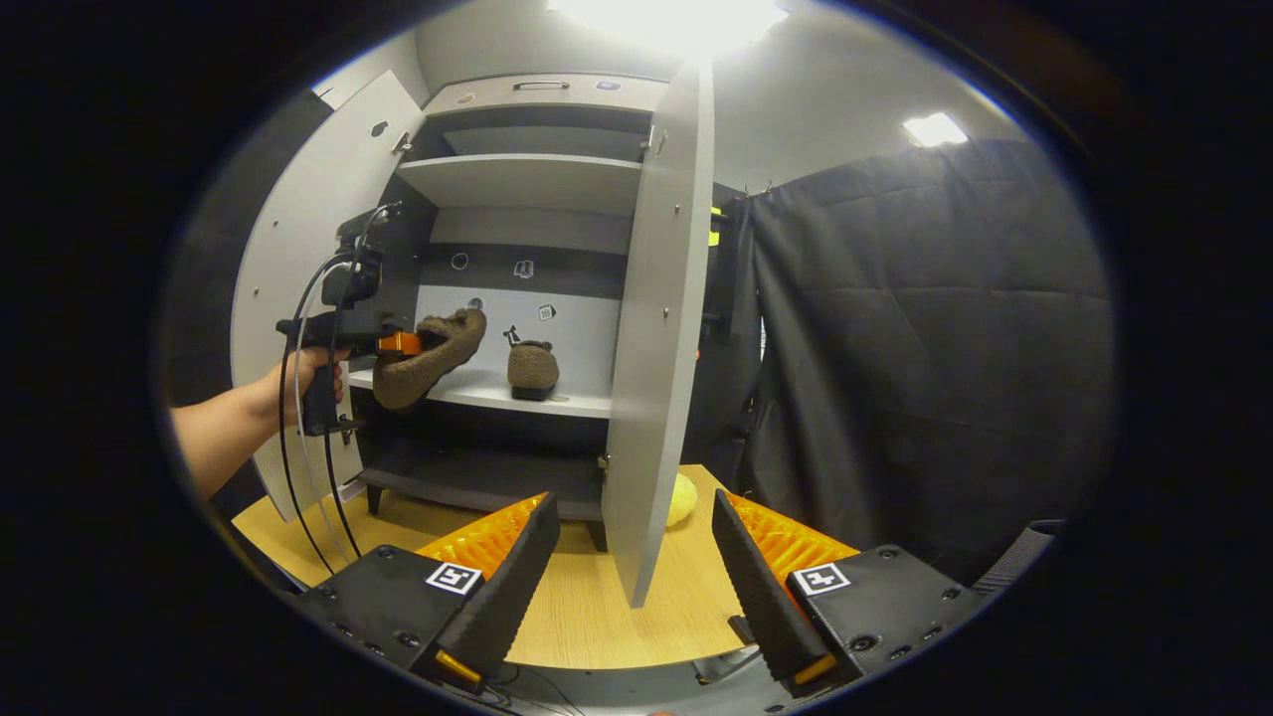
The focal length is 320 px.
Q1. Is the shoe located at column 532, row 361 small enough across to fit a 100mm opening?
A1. yes

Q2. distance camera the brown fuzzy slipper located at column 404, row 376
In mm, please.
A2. approx. 323mm

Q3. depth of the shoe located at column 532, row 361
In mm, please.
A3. approx. 439mm

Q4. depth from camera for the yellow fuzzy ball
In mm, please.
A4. approx. 709mm

